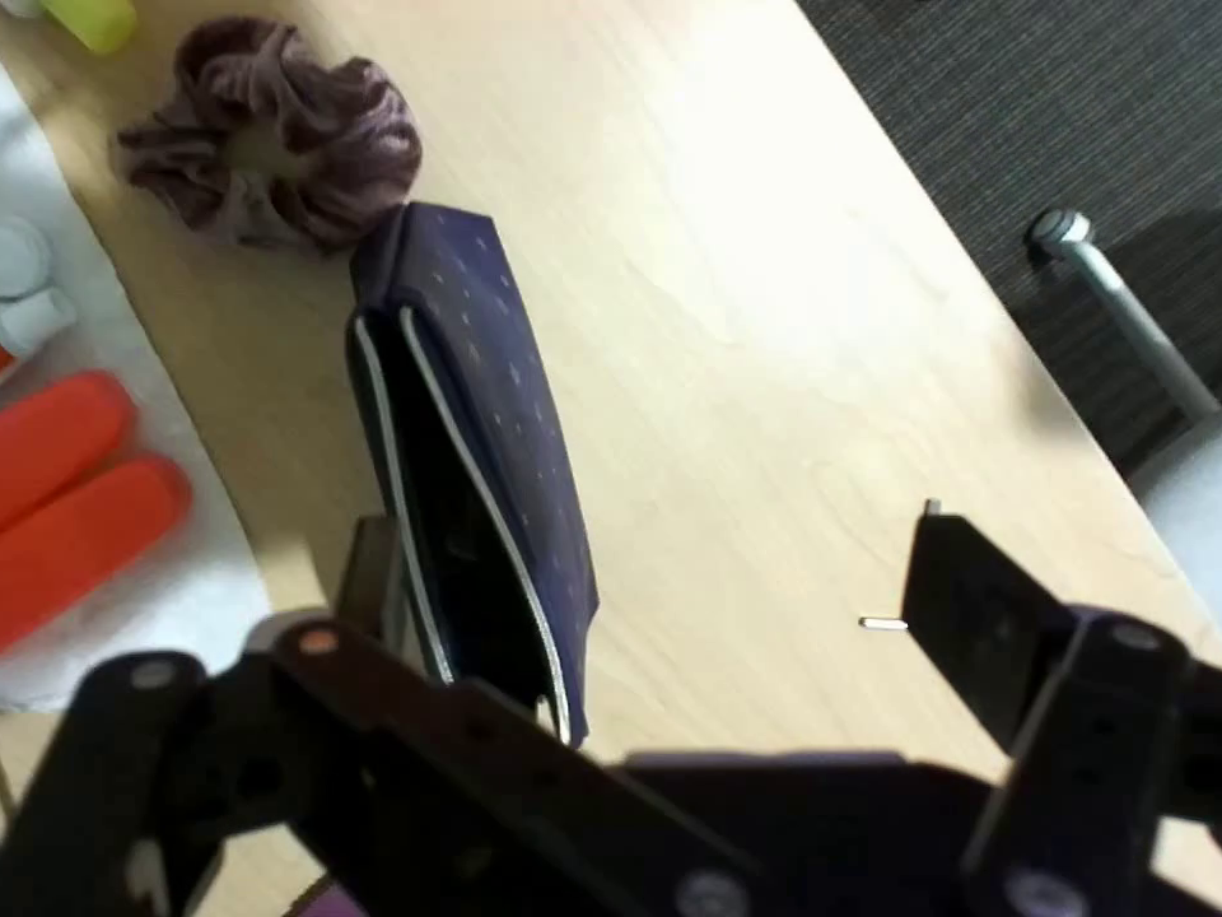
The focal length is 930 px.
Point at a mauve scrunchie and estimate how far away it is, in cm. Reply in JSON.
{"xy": [252, 78], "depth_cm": 32.5}
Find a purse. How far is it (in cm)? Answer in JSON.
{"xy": [444, 320], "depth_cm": 25.7}
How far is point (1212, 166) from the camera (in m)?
1.10
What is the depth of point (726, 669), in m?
0.41
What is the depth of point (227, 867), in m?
0.45
